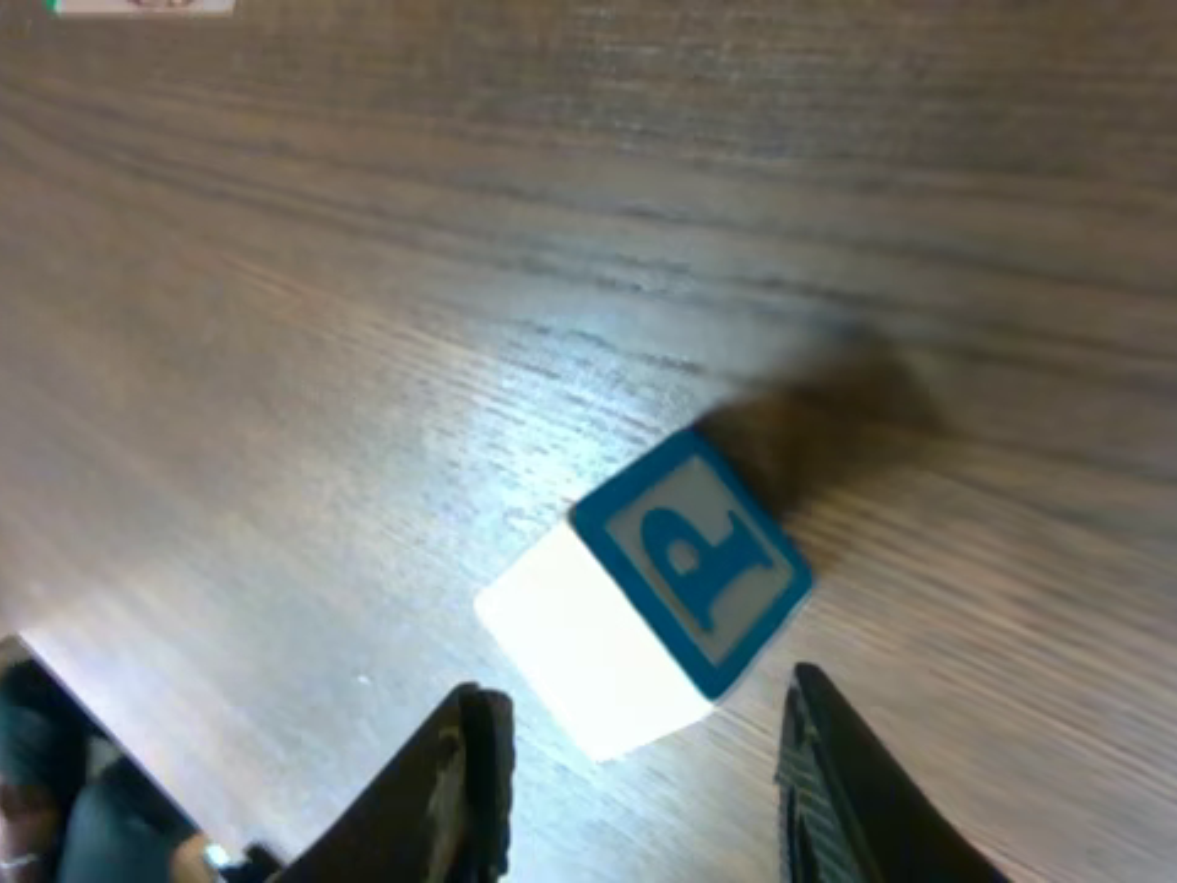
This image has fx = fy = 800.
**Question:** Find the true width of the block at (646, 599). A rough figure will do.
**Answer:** 3 cm

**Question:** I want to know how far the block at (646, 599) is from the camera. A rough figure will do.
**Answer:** 10 cm

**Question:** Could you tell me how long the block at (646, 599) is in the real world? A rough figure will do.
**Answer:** 4 cm

